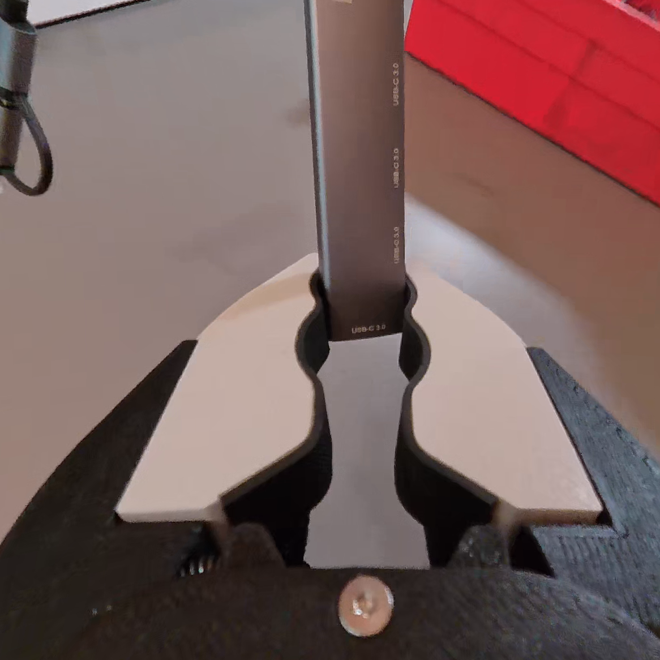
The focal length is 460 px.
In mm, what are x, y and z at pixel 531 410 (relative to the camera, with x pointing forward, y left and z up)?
(76, -35, -13)

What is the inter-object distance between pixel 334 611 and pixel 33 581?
3.8cm

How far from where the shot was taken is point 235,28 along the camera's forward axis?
33.9cm

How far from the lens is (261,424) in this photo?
0.259 feet

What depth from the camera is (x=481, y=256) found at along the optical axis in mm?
277

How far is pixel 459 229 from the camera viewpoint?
11.16 inches

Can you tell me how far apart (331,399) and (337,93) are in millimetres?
149

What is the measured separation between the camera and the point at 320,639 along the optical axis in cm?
5.0

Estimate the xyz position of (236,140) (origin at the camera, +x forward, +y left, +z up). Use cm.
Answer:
(28.6, 5.7, 12.2)

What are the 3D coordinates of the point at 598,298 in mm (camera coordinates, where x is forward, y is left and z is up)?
(277, -175, 21)

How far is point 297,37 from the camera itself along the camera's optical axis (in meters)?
0.348

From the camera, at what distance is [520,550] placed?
0.064 meters

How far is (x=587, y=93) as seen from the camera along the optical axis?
0.299m

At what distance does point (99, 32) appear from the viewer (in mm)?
309
